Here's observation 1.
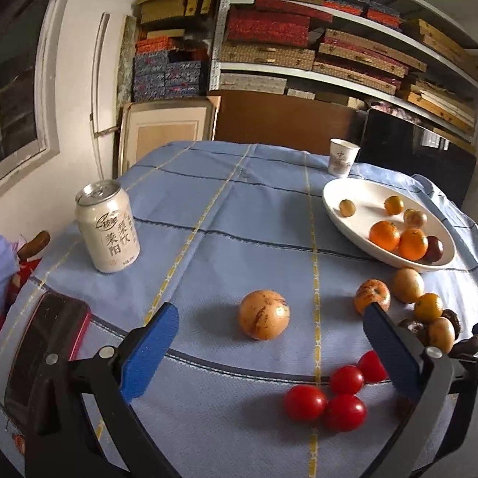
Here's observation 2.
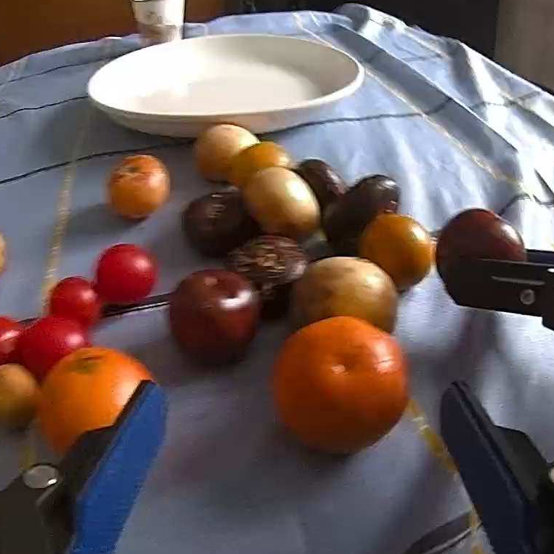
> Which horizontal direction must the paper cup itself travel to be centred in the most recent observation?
Right
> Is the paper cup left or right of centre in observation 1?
Right
